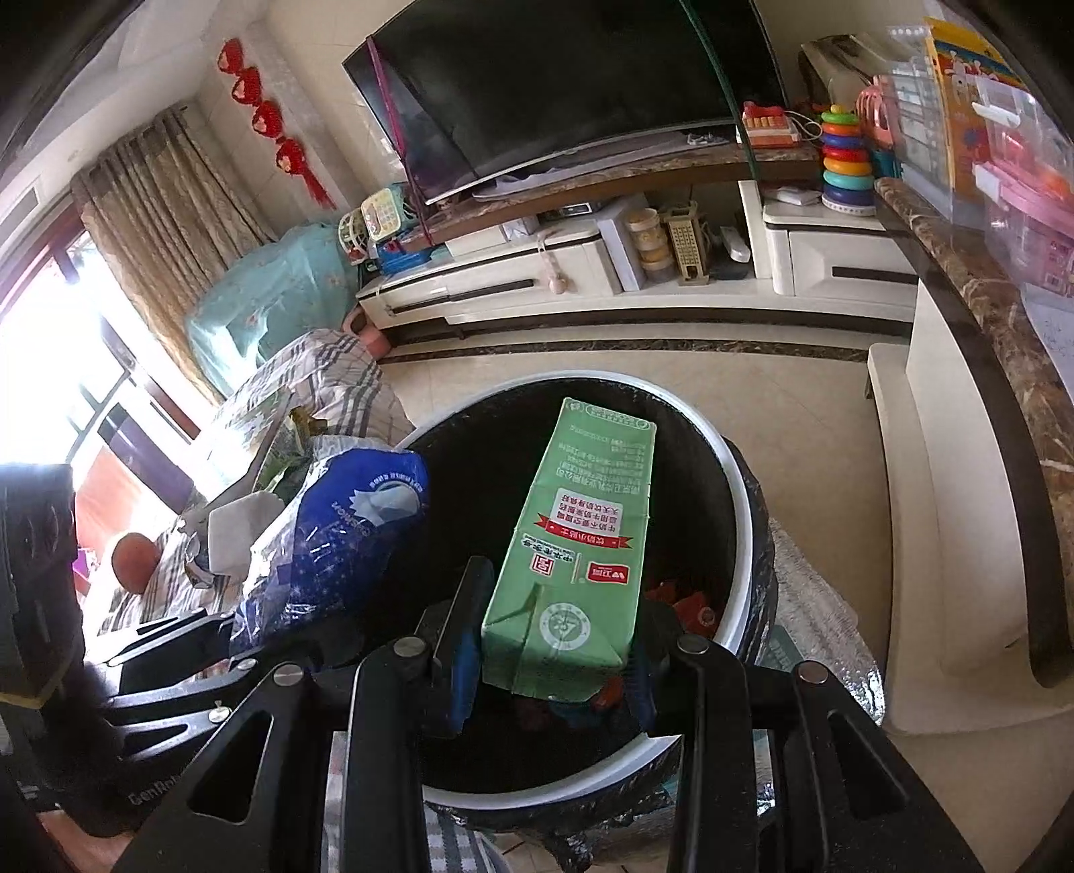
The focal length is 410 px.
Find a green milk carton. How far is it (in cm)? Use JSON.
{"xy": [557, 632], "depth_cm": 8.2}
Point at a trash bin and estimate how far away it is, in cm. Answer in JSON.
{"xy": [512, 420], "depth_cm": 22.8}
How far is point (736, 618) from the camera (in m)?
0.099
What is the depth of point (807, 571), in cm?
35.7
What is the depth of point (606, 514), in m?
0.106
